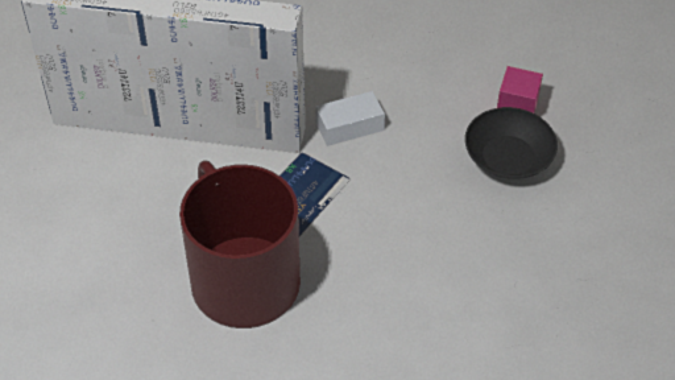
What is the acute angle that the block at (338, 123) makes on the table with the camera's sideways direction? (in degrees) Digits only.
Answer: 20
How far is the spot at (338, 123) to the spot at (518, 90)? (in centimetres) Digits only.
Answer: 16.7
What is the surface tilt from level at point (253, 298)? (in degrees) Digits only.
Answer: 90
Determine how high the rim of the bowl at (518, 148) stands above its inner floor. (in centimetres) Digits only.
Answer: 1.9
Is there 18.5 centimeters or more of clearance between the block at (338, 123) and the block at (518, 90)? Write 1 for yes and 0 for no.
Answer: 0
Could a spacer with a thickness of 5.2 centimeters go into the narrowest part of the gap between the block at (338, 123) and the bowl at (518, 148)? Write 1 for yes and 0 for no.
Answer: 1
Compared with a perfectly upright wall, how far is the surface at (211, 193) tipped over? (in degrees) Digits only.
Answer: 0
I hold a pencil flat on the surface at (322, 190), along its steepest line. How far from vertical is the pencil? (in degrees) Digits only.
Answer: 90
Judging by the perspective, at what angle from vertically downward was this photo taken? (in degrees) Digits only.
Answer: 38
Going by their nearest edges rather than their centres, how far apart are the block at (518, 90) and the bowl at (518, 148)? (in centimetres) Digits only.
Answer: 0.5
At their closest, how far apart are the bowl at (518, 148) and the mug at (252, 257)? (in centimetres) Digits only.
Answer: 18.0
